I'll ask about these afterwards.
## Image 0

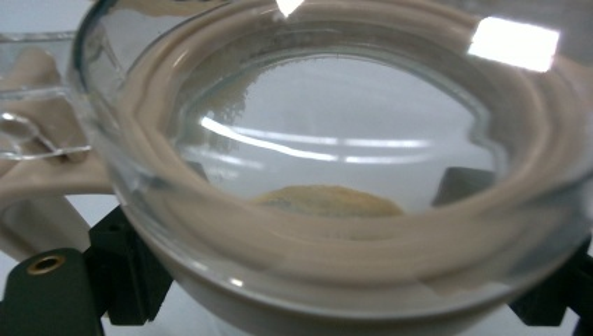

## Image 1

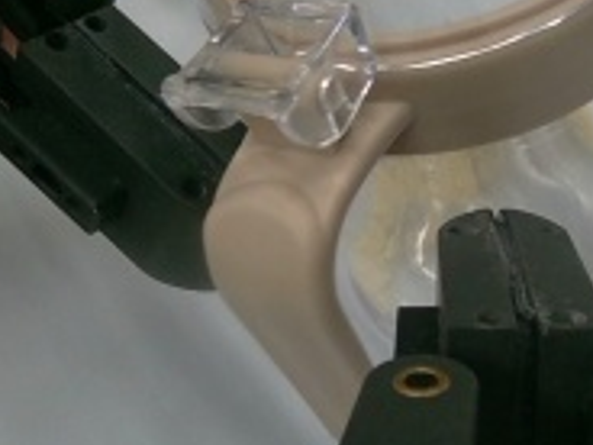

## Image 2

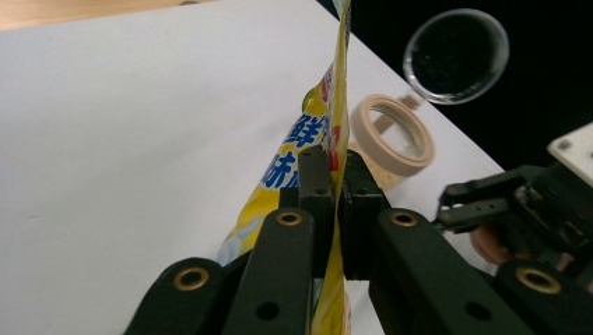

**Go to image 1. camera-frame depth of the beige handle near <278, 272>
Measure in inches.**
3.1

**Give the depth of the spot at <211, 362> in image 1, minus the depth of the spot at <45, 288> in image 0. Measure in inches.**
5.1

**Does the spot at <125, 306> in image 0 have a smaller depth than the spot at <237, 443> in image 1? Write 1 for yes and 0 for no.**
1

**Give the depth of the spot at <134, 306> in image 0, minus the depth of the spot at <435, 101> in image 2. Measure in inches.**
-8.4

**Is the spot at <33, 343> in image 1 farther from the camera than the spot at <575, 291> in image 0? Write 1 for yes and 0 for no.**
1

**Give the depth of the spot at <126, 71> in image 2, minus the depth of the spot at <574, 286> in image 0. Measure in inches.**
8.4

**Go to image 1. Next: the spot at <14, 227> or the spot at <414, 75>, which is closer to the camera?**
spot at <414, 75>

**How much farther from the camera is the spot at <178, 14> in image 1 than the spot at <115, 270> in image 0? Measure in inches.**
8.5

